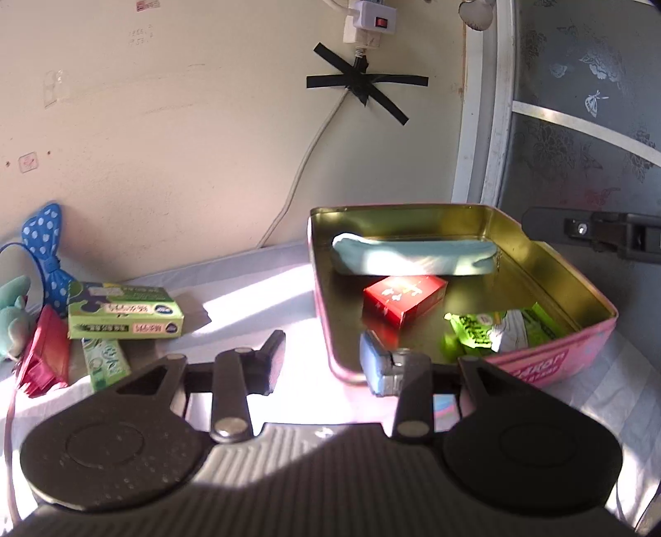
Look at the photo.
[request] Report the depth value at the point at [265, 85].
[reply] 36.9 centimeters or so.
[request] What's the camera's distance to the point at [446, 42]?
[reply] 43.6 centimeters from the camera.
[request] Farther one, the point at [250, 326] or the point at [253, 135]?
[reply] The point at [253, 135] is more distant.
